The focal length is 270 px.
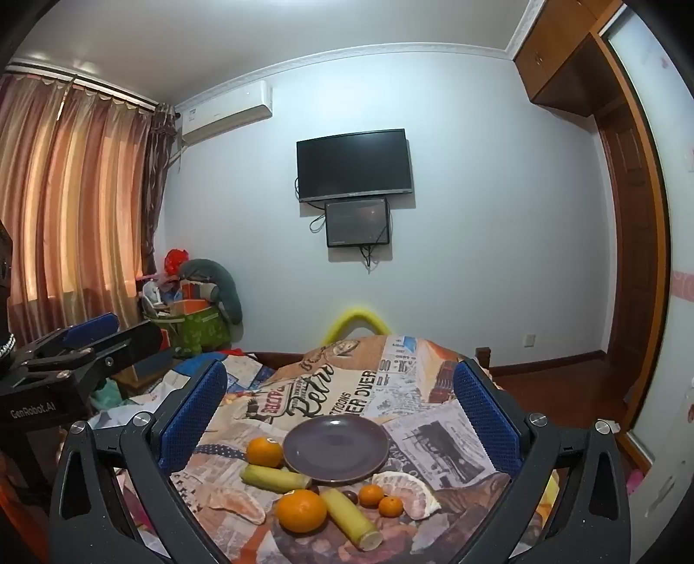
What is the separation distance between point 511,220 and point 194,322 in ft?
7.213

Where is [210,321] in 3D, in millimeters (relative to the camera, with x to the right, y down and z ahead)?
(-905, 235, 1723)

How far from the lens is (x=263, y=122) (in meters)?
1.704

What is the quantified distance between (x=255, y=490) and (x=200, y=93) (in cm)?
275.7

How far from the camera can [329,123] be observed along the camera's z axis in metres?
1.614

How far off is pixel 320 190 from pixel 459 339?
133.4 cm

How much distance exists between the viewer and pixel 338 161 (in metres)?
1.573

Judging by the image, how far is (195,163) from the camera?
1.870 meters

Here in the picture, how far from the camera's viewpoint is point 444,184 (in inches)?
60.16

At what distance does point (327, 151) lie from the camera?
1.576m

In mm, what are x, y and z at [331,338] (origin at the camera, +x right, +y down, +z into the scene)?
(-54, 339, 1787)

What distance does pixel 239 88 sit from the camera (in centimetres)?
155.0

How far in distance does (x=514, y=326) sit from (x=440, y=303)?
1.938 ft

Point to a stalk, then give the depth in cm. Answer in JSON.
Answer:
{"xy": [351, 518], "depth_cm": 24.3}

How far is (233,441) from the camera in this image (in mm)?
435

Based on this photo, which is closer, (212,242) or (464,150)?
(464,150)

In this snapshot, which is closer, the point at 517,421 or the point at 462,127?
the point at 517,421

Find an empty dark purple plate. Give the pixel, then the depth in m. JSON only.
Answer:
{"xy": [336, 449], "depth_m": 0.434}
